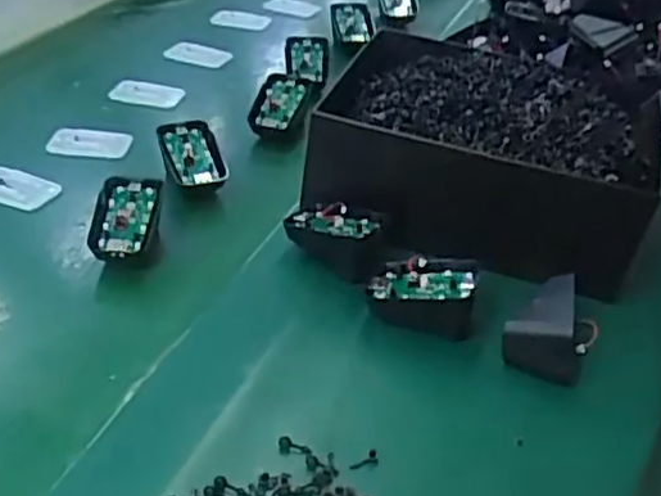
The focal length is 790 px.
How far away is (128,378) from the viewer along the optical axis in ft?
1.473

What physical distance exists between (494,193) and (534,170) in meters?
0.028

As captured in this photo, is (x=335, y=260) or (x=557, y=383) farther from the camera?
(x=335, y=260)

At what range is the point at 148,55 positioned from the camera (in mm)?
872

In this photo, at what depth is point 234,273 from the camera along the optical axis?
557 millimetres

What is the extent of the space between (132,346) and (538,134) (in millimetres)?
318

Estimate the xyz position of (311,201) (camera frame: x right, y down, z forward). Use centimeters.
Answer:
(-1.4, -3.3, 57.3)

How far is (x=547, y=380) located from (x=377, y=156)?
18.3cm

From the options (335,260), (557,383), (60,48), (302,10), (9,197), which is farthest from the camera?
(302,10)

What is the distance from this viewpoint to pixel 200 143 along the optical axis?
25.32 inches

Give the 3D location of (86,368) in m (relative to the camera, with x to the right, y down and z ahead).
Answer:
(-0.142, 0.070, 0.452)

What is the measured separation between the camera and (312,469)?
0.404 meters

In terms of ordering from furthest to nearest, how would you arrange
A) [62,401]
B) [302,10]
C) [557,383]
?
[302,10], [557,383], [62,401]

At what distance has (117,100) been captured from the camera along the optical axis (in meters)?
0.758

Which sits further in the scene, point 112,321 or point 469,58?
point 469,58

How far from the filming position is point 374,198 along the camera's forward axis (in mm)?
555

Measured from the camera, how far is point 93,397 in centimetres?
43.5

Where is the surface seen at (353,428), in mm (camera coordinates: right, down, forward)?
(13, 98, 430)

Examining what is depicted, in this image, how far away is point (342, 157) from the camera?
55.4cm

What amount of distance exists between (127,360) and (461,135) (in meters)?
0.281

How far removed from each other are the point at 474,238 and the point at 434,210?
1.37 inches

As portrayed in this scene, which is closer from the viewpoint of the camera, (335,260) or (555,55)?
(335,260)

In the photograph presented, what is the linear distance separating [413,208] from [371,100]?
0.330ft
